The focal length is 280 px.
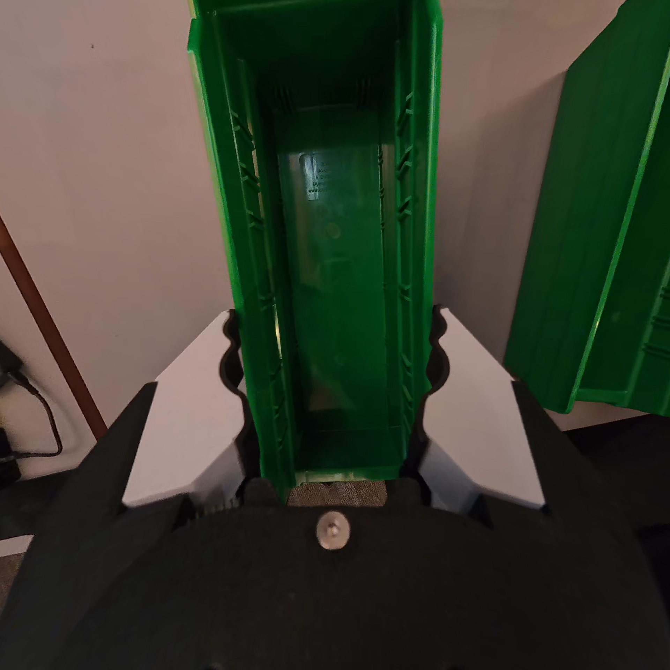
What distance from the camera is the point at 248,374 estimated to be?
0.15m

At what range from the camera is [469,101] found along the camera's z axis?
246 mm

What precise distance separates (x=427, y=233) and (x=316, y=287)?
10.3 centimetres

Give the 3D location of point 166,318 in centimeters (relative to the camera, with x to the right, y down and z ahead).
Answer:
(-18.0, -1.7, 30.1)

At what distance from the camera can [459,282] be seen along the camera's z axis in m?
0.28

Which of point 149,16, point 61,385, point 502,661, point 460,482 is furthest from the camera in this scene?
point 61,385

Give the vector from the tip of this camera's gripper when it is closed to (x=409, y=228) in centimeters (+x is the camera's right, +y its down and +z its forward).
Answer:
(4.1, -4.3, 0.3)

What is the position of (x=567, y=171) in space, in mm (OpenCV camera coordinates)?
(187, -132, 226)

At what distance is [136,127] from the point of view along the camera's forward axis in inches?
10.20

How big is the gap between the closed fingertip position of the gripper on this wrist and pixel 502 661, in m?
0.13

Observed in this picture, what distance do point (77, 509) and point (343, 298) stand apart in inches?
7.21

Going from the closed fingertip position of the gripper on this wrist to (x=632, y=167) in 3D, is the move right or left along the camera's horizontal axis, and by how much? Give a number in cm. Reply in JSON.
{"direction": "right", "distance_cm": 17.8}

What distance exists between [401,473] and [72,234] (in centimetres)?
37.9

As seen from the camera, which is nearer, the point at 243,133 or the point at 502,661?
the point at 502,661

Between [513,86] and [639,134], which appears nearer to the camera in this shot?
[639,134]

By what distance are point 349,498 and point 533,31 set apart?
4.518ft

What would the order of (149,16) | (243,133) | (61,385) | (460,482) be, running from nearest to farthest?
(460,482) → (243,133) → (149,16) → (61,385)

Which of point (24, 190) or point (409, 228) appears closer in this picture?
point (409, 228)

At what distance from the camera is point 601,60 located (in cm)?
20.0

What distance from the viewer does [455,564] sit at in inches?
1.77

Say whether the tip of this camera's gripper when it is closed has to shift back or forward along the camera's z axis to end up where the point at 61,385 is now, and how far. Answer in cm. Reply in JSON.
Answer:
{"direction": "forward", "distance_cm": 16.8}

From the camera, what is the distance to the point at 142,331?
305mm

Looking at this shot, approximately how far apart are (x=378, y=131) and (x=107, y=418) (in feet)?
1.33

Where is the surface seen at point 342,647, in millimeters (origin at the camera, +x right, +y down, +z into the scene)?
(1, 42, 38)

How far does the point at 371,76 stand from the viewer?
0.17 meters

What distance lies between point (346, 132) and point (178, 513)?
0.738ft

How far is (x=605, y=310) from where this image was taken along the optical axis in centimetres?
27.1
